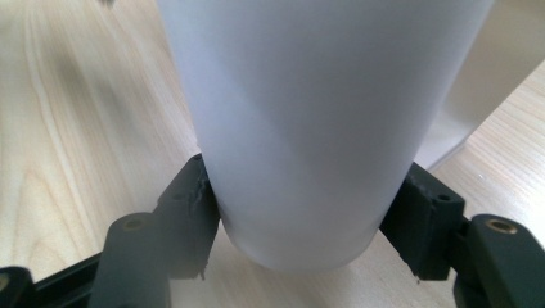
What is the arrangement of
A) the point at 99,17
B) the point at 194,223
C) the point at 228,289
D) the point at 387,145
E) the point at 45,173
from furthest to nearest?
the point at 99,17 > the point at 45,173 > the point at 228,289 > the point at 194,223 > the point at 387,145

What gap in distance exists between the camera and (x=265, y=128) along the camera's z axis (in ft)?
0.16

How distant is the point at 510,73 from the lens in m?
0.14

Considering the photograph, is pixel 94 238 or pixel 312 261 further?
pixel 94 238

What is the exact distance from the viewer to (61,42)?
20.3 centimetres

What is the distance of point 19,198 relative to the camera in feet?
0.41

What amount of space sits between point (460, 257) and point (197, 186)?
70mm

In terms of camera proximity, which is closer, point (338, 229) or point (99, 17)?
point (338, 229)

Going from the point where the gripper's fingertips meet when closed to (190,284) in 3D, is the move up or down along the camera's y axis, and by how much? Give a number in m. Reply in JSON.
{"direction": "down", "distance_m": 0.043}

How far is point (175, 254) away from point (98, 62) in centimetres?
17.9

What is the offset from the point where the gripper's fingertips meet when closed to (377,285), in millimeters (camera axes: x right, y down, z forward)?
(36, 48, 6)

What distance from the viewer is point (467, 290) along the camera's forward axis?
0.07 metres

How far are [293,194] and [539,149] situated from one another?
21.3cm

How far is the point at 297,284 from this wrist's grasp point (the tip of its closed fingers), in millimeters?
46

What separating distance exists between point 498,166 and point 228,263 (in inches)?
6.76

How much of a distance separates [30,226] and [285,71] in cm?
13.7

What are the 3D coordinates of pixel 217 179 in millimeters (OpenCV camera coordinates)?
(-13, 6, 69)

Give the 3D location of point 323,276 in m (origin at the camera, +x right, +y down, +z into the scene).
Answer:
(0.022, 0.052, 0.118)

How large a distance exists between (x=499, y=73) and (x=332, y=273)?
0.13 metres

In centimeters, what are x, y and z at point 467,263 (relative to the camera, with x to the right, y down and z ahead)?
(4.6, 2.6, 6.5)

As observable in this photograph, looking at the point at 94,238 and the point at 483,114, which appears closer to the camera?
the point at 94,238

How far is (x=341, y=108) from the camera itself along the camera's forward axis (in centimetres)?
4.4

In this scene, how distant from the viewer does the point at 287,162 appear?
0.05m

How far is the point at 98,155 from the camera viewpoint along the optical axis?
0.472 ft

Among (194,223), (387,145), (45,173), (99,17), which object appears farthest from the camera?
(99,17)

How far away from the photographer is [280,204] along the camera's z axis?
0.06 meters

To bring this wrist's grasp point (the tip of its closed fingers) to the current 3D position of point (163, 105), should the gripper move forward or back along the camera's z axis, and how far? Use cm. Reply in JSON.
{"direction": "forward", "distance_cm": 6.1}
